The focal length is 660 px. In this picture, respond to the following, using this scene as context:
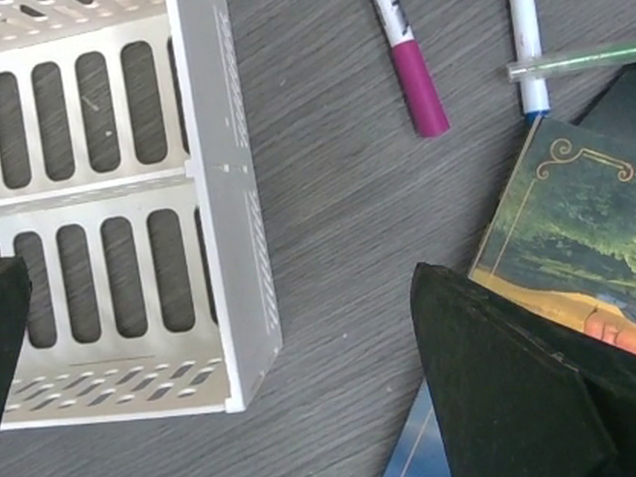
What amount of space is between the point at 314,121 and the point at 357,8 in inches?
2.11

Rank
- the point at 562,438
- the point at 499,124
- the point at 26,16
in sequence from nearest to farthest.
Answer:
the point at 562,438, the point at 26,16, the point at 499,124

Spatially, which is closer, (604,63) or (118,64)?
(604,63)

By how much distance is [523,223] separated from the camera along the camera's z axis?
0.27 m

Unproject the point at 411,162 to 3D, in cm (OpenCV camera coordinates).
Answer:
(4.0, -3.4, 29.7)

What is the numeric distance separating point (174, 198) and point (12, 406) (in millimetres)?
113

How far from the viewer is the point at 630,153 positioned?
26.4cm

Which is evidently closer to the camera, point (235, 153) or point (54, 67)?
point (235, 153)

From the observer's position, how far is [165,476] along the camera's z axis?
12.55 inches

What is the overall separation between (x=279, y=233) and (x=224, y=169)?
6.2 centimetres

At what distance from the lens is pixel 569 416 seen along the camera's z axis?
8.8 cm

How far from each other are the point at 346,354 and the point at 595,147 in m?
0.13

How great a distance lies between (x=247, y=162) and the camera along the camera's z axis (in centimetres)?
29.3

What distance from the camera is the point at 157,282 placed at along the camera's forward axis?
12.14 inches

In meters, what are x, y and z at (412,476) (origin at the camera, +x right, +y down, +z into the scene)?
(0.039, 0.100, 0.295)

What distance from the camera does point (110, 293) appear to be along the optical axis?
1.017 ft

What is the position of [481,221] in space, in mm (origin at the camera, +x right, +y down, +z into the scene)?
(69, -8, 297)

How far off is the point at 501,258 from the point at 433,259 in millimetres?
34

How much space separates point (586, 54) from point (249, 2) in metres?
0.14

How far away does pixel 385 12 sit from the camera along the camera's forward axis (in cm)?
28.1

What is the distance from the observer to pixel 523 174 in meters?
0.27

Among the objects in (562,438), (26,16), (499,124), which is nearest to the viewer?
(562,438)
